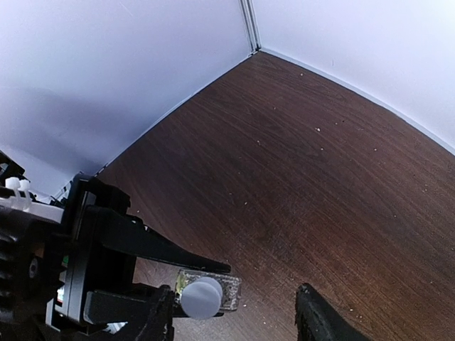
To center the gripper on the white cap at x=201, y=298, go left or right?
left
